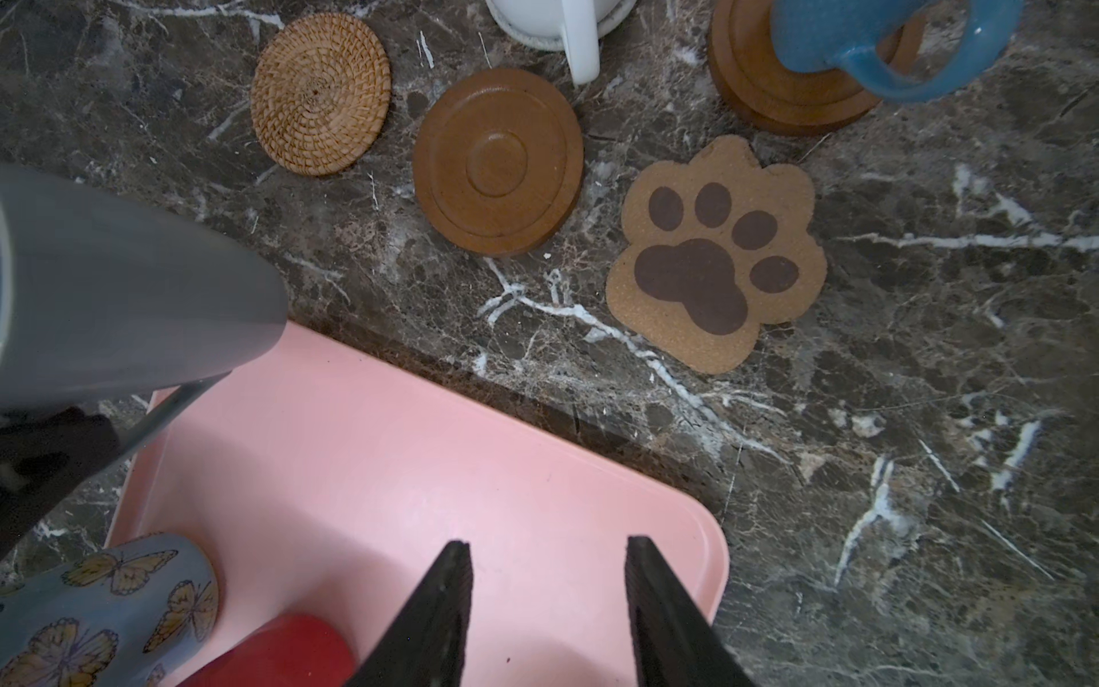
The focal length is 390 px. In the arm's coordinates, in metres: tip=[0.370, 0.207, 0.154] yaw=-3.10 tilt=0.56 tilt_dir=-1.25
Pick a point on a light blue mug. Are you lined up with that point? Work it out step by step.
Light blue mug: pixel (826, 34)
Where the gripper would land: (583, 451)
Gap right in the image: about 0.118 m
Gap up in the image: about 0.191 m
Image right, in the arm's axes = (cos(yaw), sin(yaw)) = (cos(-3.10), sin(-3.10)) = (-0.999, -0.042)
Image up, in the arm's axes = (-sin(yaw), cos(yaw)) = (0.042, -0.999)
Move = gap right * image right + gap up * image up = 0.118 * (-0.999, -0.042) + 0.191 * (0.042, -0.999) = (-0.110, -0.196) m
Goal = tip + move = (0.370, 0.207) + (-0.110, -0.196) = (0.260, 0.011) m
Length of the move = sqrt((-0.110)^2 + (-0.196)^2) = 0.225 m
Lined up (within 0.02 m)? 0.225 >= 0.02, so no
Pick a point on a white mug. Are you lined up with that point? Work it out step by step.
White mug: pixel (551, 24)
Where the gripper would land: (583, 451)
Gap right in the image: about -0.015 m
Gap up in the image: about 0.229 m
Image right, in the arm's axes = (cos(yaw), sin(yaw)) = (cos(-3.10), sin(-3.10)) = (-0.999, -0.042)
Image up, in the arm's axes = (-sin(yaw), cos(yaw)) = (0.042, -0.999)
Move = gap right * image right + gap up * image up = -0.015 * (-0.999, -0.042) + 0.229 * (0.042, -0.999) = (0.025, -0.228) m
Goal = tip + move = (0.370, 0.207) + (0.025, -0.228) = (0.395, -0.021) m
Length of the move = sqrt(0.025^2 + (-0.228)^2) = 0.229 m
Lined up (within 0.02 m)? 0.229 >= 0.02, so no
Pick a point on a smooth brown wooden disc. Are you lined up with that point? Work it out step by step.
Smooth brown wooden disc: pixel (498, 156)
Where the gripper would land: (583, 451)
Gap right in the image: about -0.052 m
Gap up in the image: about 0.169 m
Image right, in the arm's axes = (cos(yaw), sin(yaw)) = (cos(-3.10), sin(-3.10)) = (-0.999, -0.042)
Image up, in the arm's axes = (-sin(yaw), cos(yaw)) = (0.042, -0.999)
Move = gap right * image right + gap up * image up = -0.052 * (-0.999, -0.042) + 0.169 * (0.042, -0.999) = (0.059, -0.167) m
Goal = tip + move = (0.370, 0.207) + (0.059, -0.167) = (0.429, 0.040) m
Length of the move = sqrt(0.059^2 + (-0.167)^2) = 0.177 m
Lined up (within 0.02 m)? 0.177 >= 0.02, so no
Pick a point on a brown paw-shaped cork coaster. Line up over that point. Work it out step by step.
Brown paw-shaped cork coaster: pixel (719, 268)
Where the gripper would land: (583, 451)
Gap right in the image: about 0.078 m
Gap up in the image: about 0.098 m
Image right, in the arm's axes = (cos(yaw), sin(yaw)) = (cos(-3.10), sin(-3.10)) = (-0.999, -0.042)
Image up, in the arm's axes = (-sin(yaw), cos(yaw)) = (0.042, -0.999)
Move = gap right * image right + gap up * image up = 0.078 * (-0.999, -0.042) + 0.098 * (0.042, -0.999) = (-0.074, -0.101) m
Goal = tip + move = (0.370, 0.207) + (-0.074, -0.101) = (0.296, 0.106) m
Length of the move = sqrt((-0.074)^2 + (-0.101)^2) = 0.125 m
Lined up before the move (within 0.02 m)? 0.125 >= 0.02, so no
